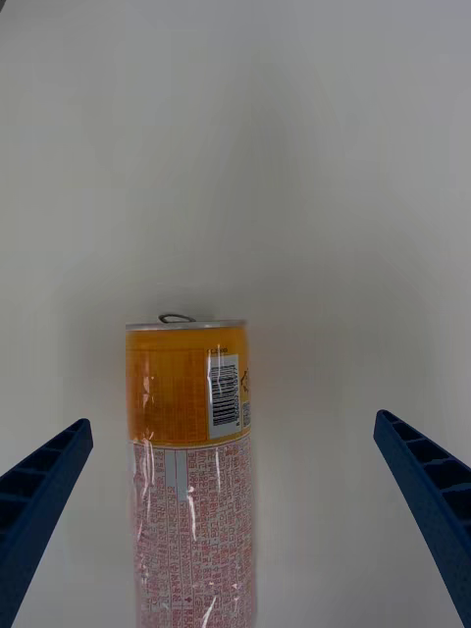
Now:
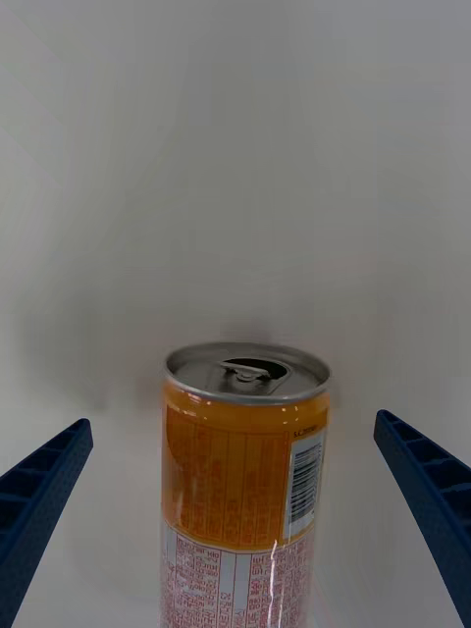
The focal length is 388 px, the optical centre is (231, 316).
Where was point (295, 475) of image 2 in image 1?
[214, 385]
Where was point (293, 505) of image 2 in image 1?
[215, 410]
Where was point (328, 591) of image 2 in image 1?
[291, 542]
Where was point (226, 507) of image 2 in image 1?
[164, 411]
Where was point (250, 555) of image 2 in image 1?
[186, 451]
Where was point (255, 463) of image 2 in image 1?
[181, 373]
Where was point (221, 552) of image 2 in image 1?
[164, 451]
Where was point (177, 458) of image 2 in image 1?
[131, 382]
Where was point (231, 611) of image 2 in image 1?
[176, 503]
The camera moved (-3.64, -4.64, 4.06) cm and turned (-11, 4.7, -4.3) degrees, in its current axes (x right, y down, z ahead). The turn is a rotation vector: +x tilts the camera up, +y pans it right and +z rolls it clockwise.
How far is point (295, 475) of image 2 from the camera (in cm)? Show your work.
In image 1: (214, 385)
Lens distortion: small
Corrected for the turn = (214, 385) rotated by (11, -4.7, 4.3) degrees = (180, 307)
Disparity in y = 307 - 475 = -168 px
Pixels from centre = 307 - 316 = -9 px
Depth = (focal length · move down - pixels from centre · move ahead) / disparity = (388 · (-4.64) - (-9) · 4.06) / (-168) = (-1800.32 - (-36.54)) / (-168) = -1763.78 / (-168) = 10.5 cm
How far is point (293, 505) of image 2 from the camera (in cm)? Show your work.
In image 1: (215, 410)
Lens distortion: small
Corrected for the turn = (215, 410) rotated by (11, -4.7, 4.3) degrees = (180, 332)
Disparity in y = 332 - 505 = -173 px
Pixels from centre = 332 - 316 = 16 px
Depth = (focal length · move down - pixels from centre · move ahead) / disparity = (388 · (-4.64) - 16 · 4.06) / (-173) = (-1800.32 - 64.96) / (-173) = -1865.28 / (-173) = 10.8 cm
